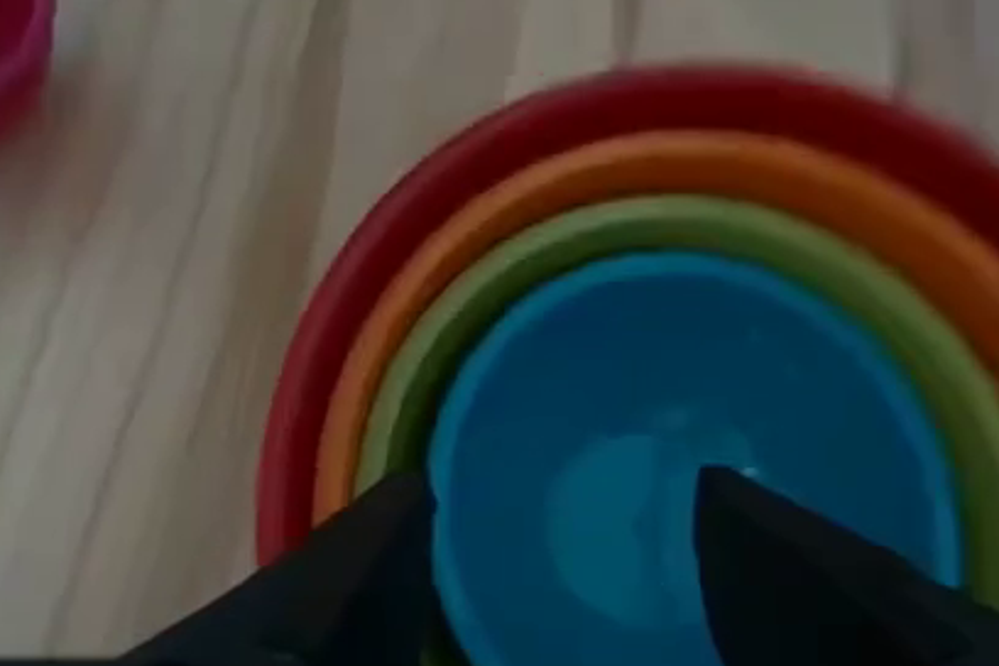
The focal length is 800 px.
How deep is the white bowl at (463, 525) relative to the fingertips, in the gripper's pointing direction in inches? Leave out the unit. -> not in the image
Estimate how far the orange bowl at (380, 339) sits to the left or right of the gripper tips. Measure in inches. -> 1.7 to the left
